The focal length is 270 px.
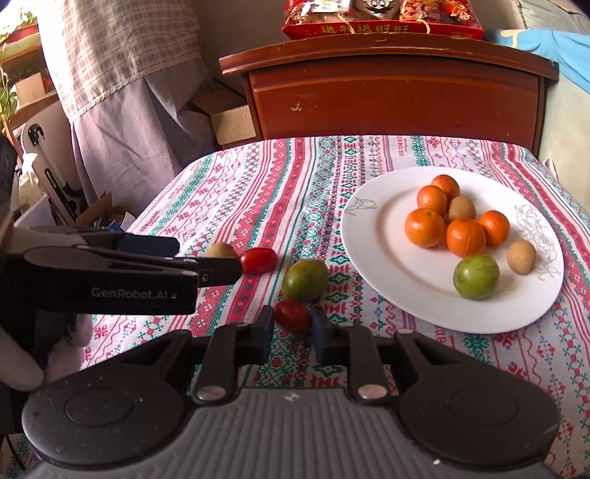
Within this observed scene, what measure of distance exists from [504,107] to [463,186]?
6.98 inches

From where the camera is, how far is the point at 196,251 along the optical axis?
0.834 feet

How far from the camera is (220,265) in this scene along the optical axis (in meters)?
0.166

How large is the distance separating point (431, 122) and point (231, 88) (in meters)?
0.634

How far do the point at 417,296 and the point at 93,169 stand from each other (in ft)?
2.173

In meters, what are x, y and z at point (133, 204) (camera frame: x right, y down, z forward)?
(-0.364, -0.101, 0.554)

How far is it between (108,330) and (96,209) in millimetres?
415

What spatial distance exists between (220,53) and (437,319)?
855mm

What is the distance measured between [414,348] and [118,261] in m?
0.126

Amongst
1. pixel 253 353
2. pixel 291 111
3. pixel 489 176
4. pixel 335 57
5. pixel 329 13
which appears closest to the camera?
pixel 253 353

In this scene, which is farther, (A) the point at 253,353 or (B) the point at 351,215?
(B) the point at 351,215

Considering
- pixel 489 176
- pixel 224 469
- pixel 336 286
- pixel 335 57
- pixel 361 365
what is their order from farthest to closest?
pixel 335 57
pixel 489 176
pixel 336 286
pixel 361 365
pixel 224 469

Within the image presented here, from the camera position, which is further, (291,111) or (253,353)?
(291,111)

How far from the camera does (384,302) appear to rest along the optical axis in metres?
0.171

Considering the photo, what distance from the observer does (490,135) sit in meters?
0.294

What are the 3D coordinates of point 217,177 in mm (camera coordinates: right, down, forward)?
(-107, -103, 381)

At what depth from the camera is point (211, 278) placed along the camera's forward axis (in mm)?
161

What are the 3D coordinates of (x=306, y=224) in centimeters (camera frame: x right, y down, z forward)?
(1.4, -2.2, 25.5)

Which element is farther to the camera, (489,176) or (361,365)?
(489,176)

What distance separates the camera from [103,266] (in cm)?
9.6

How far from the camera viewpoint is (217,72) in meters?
0.687

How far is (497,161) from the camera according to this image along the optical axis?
11.29 inches

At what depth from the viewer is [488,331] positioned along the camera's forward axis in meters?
0.125
